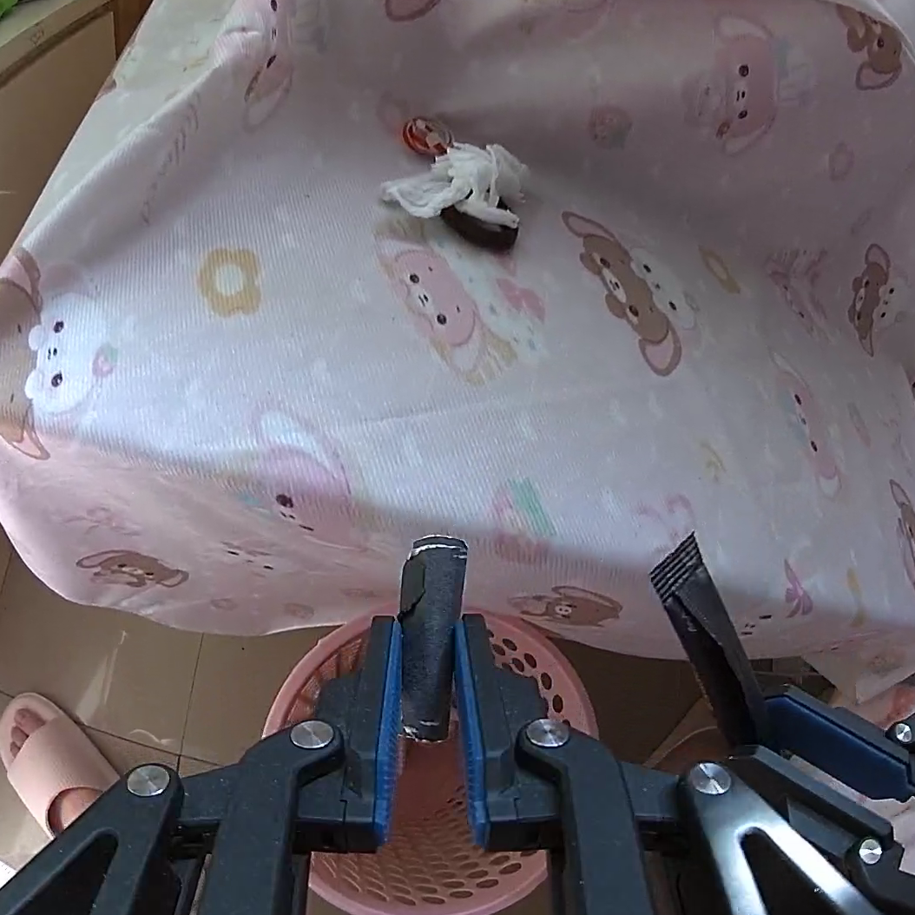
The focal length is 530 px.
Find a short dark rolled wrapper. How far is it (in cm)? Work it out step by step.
Pixel: (431, 627)
Edge pixels: (416, 740), (437, 536)
Apparent span = sqrt((437 - 416)^2 + (740 - 536)^2) = 205 px
Real span: about 5.1 cm
Distance from the camera = focal length * real span / apparent span = 530 * 5.1 / 205 = 13.2 cm
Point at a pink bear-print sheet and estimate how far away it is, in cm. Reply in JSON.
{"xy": [339, 332], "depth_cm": 17.8}
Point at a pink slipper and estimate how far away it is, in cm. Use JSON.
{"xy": [44, 748], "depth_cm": 37.5}
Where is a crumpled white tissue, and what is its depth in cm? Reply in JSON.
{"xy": [461, 175], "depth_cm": 19.6}
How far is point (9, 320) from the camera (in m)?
0.143
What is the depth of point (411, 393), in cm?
17.6
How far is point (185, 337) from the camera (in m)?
0.163
